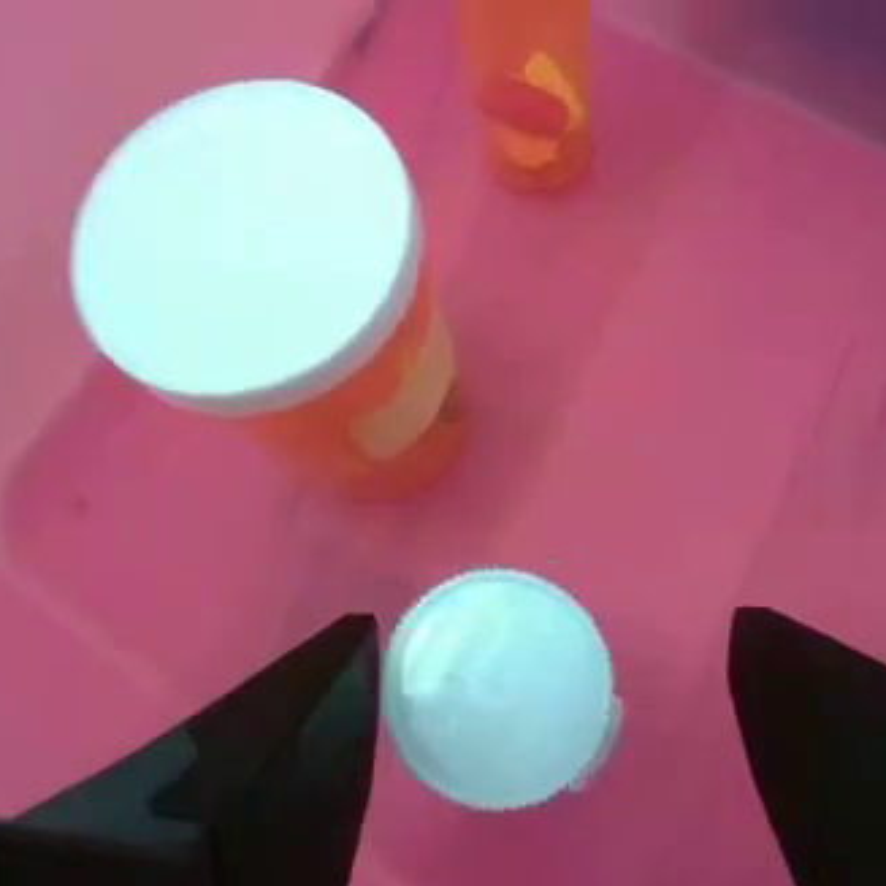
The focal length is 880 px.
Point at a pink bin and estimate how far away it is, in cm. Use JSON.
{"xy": [879, 405], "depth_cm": 16.4}
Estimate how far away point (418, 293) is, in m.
0.12
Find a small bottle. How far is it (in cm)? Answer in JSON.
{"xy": [535, 63], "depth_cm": 15.4}
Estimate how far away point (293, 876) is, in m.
0.07
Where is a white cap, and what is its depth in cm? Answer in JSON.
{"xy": [247, 226], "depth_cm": 11.4}
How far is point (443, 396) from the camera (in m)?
0.15
